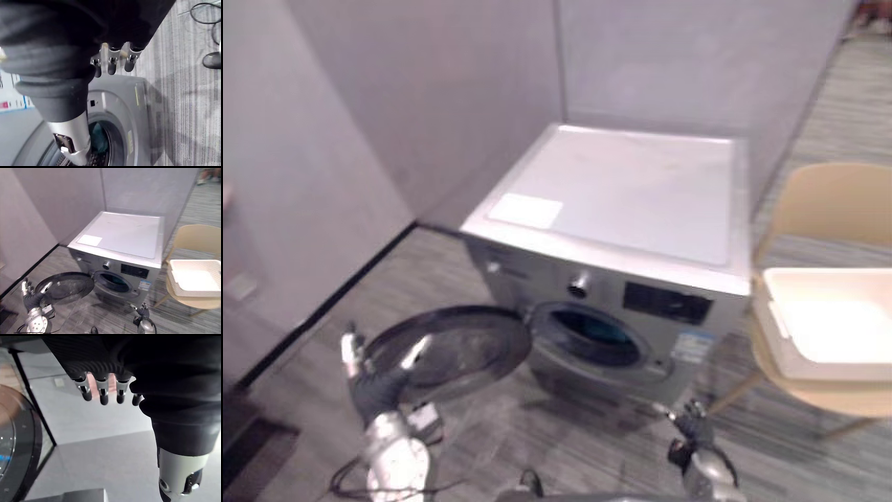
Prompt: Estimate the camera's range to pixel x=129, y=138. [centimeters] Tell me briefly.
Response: Pixel x=129, y=138 sits about 42.7 cm away.

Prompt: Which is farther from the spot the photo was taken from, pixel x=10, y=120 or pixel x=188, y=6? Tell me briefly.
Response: Pixel x=188, y=6 lies farther out.

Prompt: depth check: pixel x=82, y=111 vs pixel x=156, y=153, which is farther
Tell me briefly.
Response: Farther: pixel x=156, y=153

